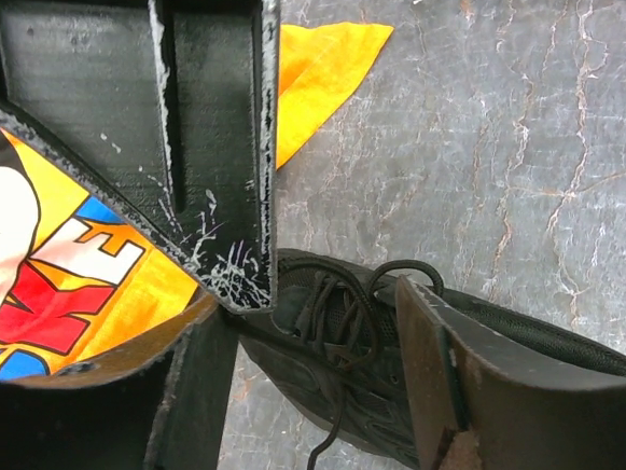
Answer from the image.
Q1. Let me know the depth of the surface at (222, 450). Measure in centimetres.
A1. 30.2

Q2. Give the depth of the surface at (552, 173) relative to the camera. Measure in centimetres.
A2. 29.1

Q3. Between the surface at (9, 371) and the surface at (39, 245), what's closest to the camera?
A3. surface at (9, 371)

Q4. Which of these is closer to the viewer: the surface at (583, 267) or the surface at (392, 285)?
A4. surface at (392, 285)

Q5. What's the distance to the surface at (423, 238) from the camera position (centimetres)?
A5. 30.9

